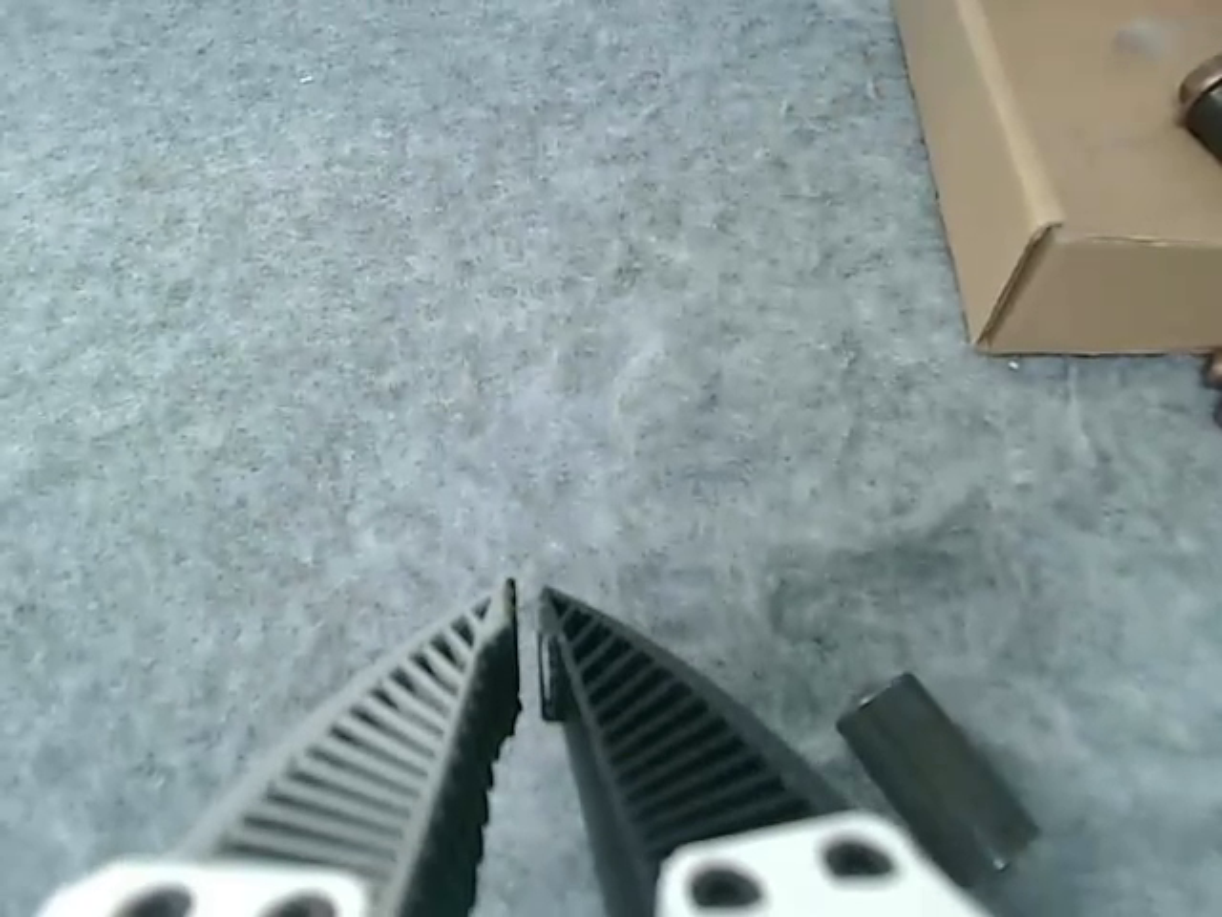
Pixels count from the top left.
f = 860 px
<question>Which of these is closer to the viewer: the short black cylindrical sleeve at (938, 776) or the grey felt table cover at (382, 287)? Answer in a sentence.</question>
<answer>When the short black cylindrical sleeve at (938, 776) and the grey felt table cover at (382, 287) are compared by distance to the camera, the closer is the short black cylindrical sleeve.</answer>
